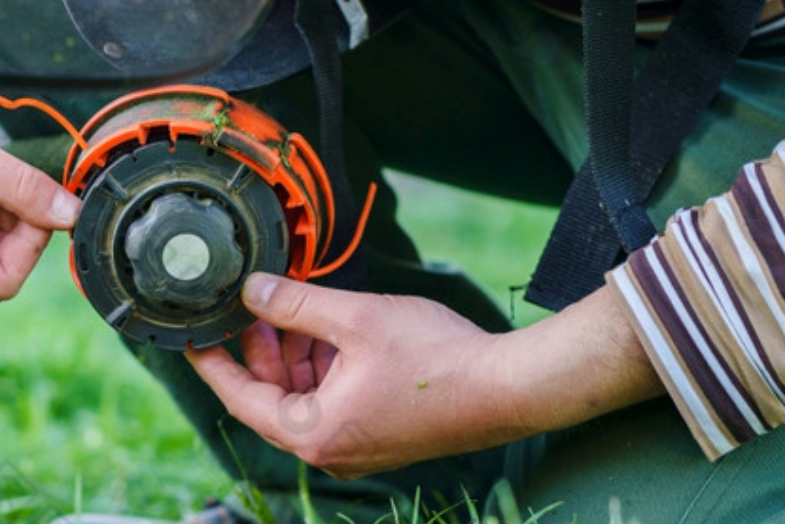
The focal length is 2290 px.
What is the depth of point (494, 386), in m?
1.029
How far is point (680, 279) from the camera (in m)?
1.002
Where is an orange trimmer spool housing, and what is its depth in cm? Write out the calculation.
Pixel: (191, 212)
Edges: (82, 288), (301, 137)
Size in the image = √((301 − 82)² + (288 − 137)²) = 266 px
Real size ≈ 12.0 cm
Depth = focal length × real size / size in the image = 2290 × 12.0 / 266 = 103.3 cm
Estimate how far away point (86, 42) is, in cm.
102.5
